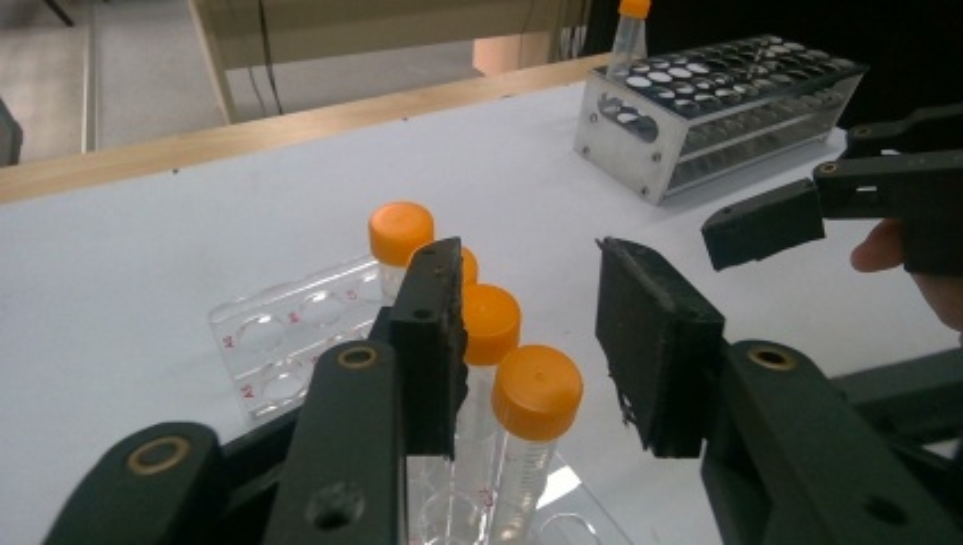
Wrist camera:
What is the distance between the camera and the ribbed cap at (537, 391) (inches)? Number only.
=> 4.4
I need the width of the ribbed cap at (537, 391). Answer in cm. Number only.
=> 2.0
